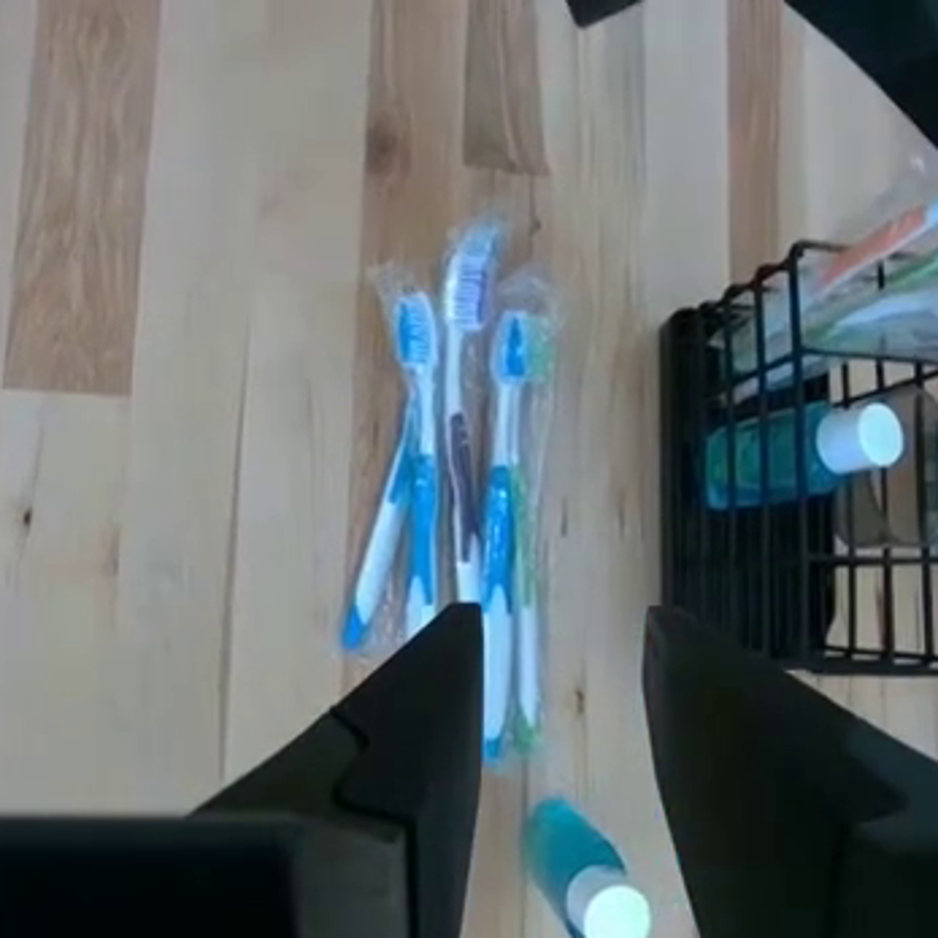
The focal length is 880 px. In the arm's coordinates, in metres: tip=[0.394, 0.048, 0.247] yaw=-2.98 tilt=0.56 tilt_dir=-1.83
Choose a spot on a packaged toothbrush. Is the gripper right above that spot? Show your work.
Packaged toothbrush: at (393, 596)
Spot straight below the gripper: (349, 626)
Offset right in the picture ≈ 0.017 m
Offset up in the picture ≈ 0.012 m
Picture right, in the arm's axes = (cos(yaw), sin(yaw)) = (cos(-2.98), sin(-2.98)) = (-0.987, -0.161)
Picture up, in the arm's axes = (-sin(yaw), cos(yaw)) = (0.161, -0.987)
Move = offset right × picture right + offset up × picture up = 0.017 × (-0.987, -0.161) + 0.012 × (0.161, -0.987) = (-0.015, -0.015) m
New position = tip + move = (0.394, 0.048) + (-0.015, -0.015) = (0.379, 0.033) m
Length of the move = √((-0.015)² + (-0.015)²) = 0.021 m
Lined up (within 0.02 m)? 0.021 ≥ 0.02, so no
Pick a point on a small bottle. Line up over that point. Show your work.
Small bottle: at (598, 904)
Spot straight below the gripper: (349, 626)
Offset right in the picture ≈ 0.073 m
Offset up in the picture ≈ -0.087 m
Picture right, in the arm's axes = (cos(yaw), sin(yaw)) = (cos(-2.98), sin(-2.98)) = (-0.987, -0.161)
Picture up, in the arm's axes = (-sin(yaw), cos(yaw)) = (0.161, -0.987)
Move = offset right × picture right + offset up × picture up = 0.073 × (-0.987, -0.161) + (-0.087) × (0.161, -0.987) = (-0.086, 0.074) m
New position = tip + move = (0.394, 0.048) + (-0.086, 0.074) = (0.308, 0.122) m
Length of the move = √((-0.086)² + 0.074²) = 0.113 m
Lined up to begin with (within 0.02 m)? 0.113 ≥ 0.02, so no
